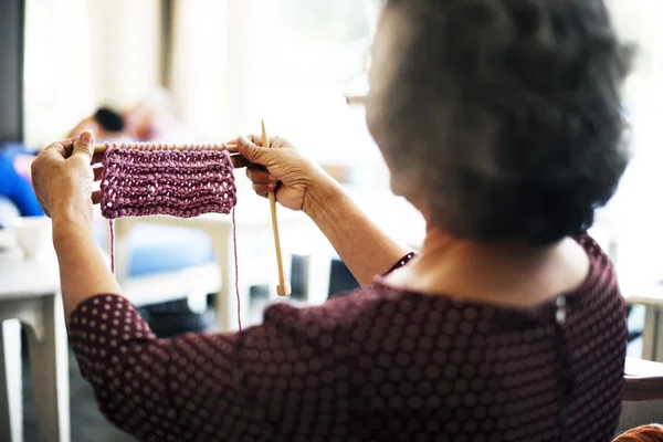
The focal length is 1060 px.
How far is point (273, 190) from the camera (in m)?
1.40
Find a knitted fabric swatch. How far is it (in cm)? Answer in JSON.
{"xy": [167, 183], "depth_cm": 135.9}
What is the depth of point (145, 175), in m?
1.34
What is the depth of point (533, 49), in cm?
94.5
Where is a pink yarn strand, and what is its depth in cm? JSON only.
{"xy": [237, 266], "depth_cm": 136.5}
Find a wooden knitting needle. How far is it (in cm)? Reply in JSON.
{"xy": [283, 284], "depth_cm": 137.0}
